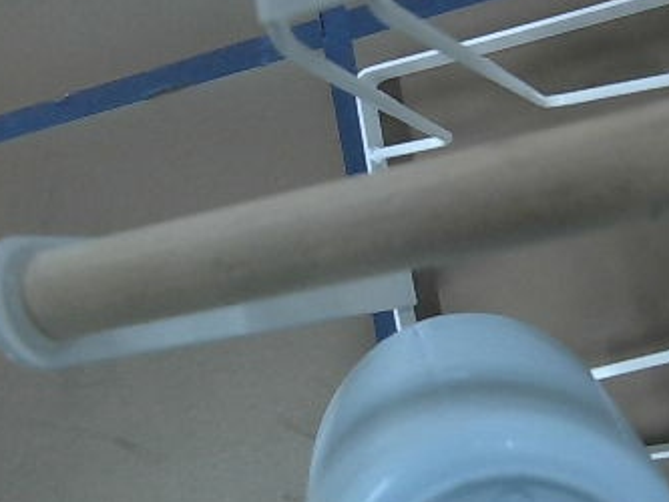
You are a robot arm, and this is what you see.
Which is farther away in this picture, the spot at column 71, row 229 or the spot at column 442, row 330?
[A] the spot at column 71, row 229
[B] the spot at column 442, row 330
A
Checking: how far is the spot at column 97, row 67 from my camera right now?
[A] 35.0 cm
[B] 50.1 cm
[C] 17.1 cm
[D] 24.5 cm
A
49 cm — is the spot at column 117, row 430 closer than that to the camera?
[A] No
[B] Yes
B
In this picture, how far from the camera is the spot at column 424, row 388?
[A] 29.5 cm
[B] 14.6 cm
B
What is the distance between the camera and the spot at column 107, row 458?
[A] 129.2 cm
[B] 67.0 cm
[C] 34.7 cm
C
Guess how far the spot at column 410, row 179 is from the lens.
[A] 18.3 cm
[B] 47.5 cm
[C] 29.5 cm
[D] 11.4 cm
D
